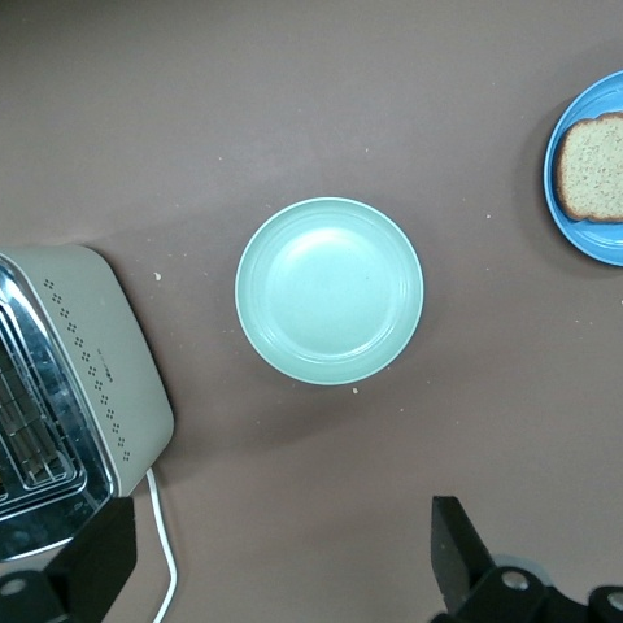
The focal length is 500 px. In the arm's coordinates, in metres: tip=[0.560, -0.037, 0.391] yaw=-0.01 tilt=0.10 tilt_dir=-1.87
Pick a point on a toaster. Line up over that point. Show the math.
Toaster: at (34, 327)
Where the gripper would land: (317, 309)
Error right in the image ~ -0.211 m
Error up in the image ~ 0.017 m, ignoring height (the point only appears below the landing spot because of the viewpoint)
Image right, in the arm's axes = (cos(yaw), sin(yaw)) = (cos(-0.01), sin(-0.01)) = (1.000, -0.010)
Image up, in the arm's axes = (-sin(yaw), cos(yaw)) = (0.010, 1.000)
Move = error right * image right + error up * image up = -0.211 * (1.000, -0.010) + 0.017 * (0.010, 1.000) = (-0.211, 0.019) m
Target = tip + move = (0.560, -0.037) + (-0.211, 0.019) = (0.349, -0.018) m
Distance to move = sqrt((-0.211)**2 + 0.019**2) = 0.212 m
Lined up before the move (within 0.02 m)? 0.212 >= 0.02, so no
